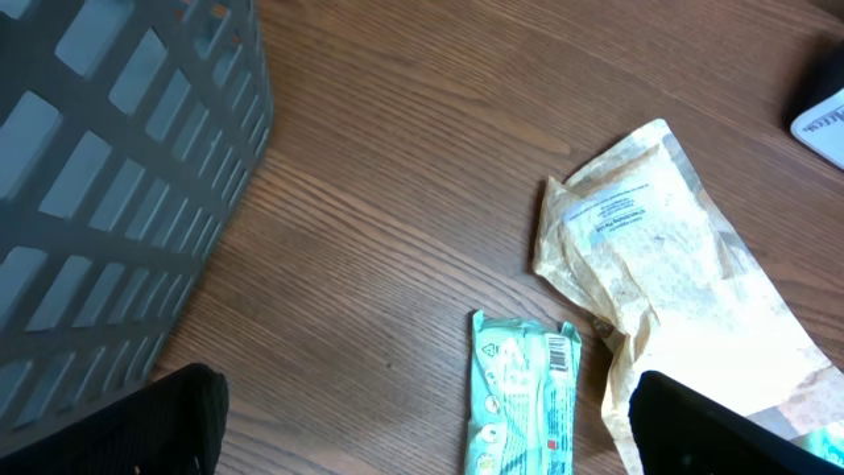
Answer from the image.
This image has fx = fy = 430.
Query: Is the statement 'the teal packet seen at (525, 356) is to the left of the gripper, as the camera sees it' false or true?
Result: False
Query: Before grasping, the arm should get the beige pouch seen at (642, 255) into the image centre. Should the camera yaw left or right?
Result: Right
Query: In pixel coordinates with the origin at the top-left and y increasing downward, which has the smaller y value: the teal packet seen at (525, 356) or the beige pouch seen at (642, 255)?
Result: The beige pouch
